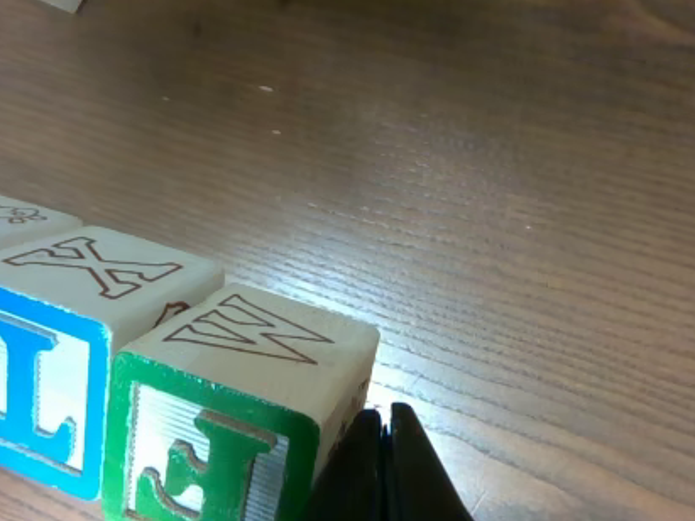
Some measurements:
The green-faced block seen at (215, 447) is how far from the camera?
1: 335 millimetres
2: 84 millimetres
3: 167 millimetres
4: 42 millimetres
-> 2
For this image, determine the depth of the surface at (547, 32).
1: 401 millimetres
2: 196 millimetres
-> 2
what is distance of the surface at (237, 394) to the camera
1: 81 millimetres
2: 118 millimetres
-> 1
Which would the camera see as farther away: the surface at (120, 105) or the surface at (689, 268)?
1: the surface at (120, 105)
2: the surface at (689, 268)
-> 1
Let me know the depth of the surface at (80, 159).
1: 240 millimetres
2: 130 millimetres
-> 1
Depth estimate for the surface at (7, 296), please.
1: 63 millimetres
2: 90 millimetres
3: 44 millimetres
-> 2
